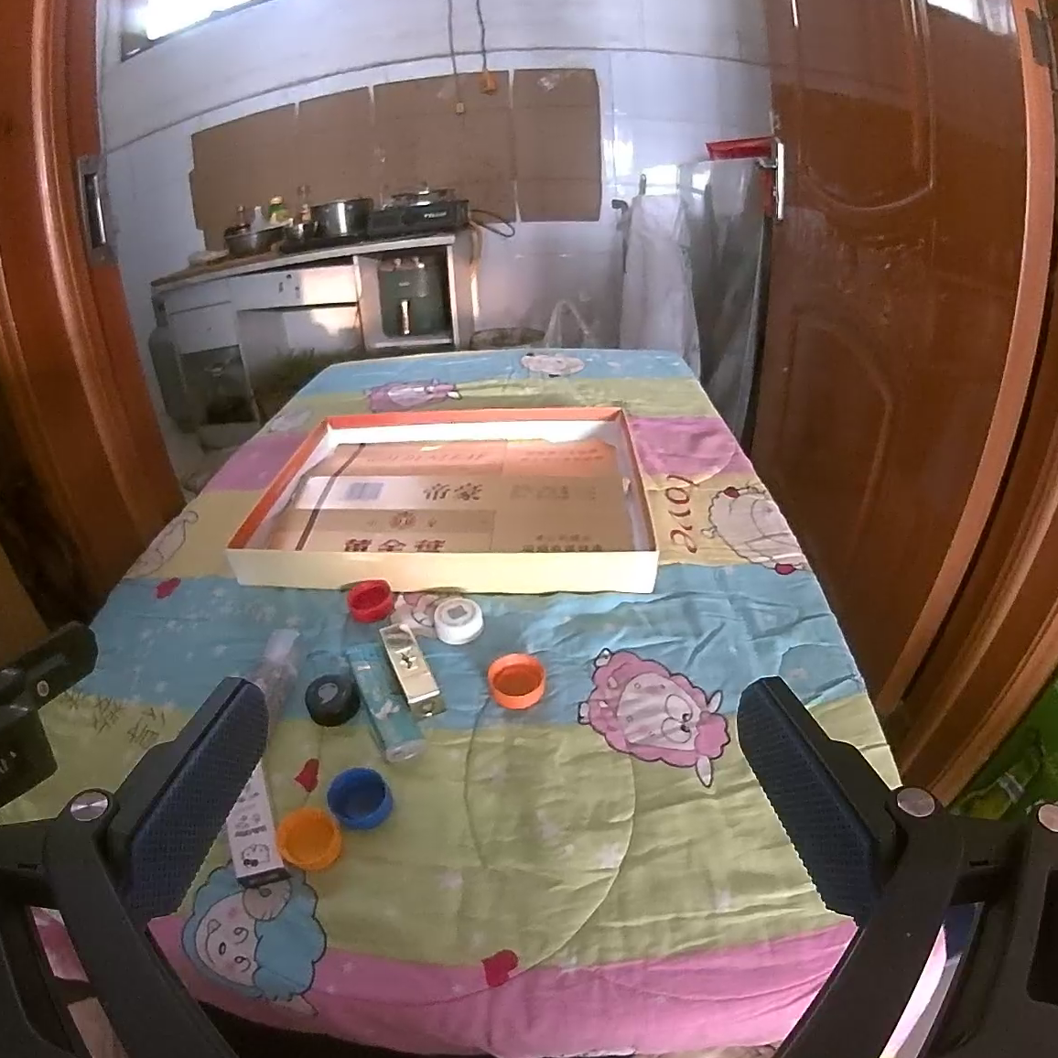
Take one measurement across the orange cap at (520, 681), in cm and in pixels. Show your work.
Physical span: about 3.0 cm
Opposite edges: (489, 681), (545, 681)
Span in the image = 545 - 489 = 56 px
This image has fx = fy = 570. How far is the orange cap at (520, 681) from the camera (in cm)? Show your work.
Distance = focal length * physical span / span in the image = 570 * 3.0 / 56 = 30.5 cm
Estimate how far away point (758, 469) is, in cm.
126.3
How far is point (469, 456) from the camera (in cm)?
51.9
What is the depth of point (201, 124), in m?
1.801
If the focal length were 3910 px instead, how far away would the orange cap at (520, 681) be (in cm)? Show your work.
Distance = focal length * physical span / span in the image = 3910 * 3.0 / 56 = 209.5 cm
